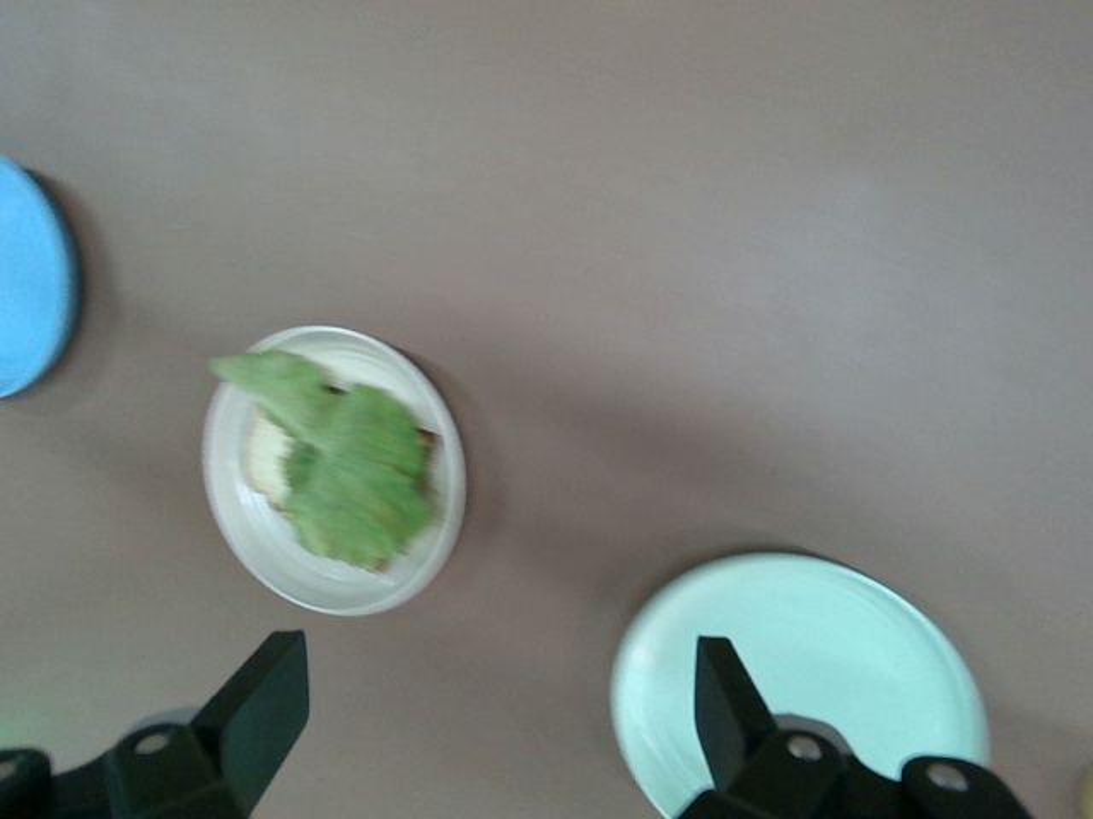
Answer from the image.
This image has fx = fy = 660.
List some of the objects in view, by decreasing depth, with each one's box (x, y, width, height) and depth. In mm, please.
blue plate: [0, 155, 79, 243]; 522 mm
white plate: [203, 326, 262, 290]; 476 mm
bread slice: [244, 410, 50, 104]; 470 mm
green lettuce leaf: [213, 351, 217, 215]; 426 mm
white plate: [611, 553, 378, 263]; 385 mm

